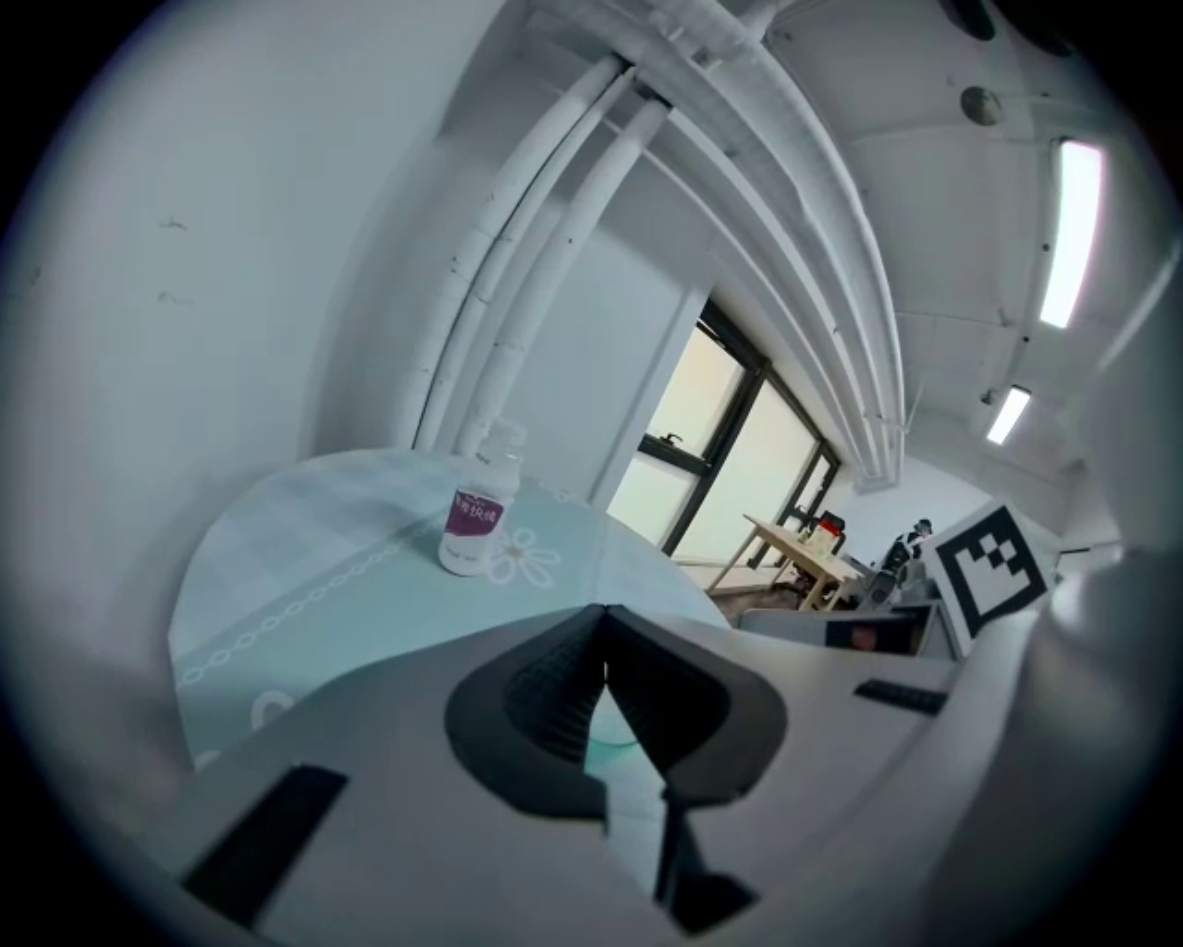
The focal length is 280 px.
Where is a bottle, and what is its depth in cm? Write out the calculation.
Location: (483, 502)
Edges: (461, 488), (508, 507)
Size in pixels = sqrt((508 - 461)**2 + (507 - 488)**2) = 51 px
Actual size ~ 5.4 cm
Distance from the camera = focal length * actual size / size in pixels = 280 * 5.4 / 51 = 29.6 cm
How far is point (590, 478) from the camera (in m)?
1.147
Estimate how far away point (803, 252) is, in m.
0.818
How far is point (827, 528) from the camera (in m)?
1.586
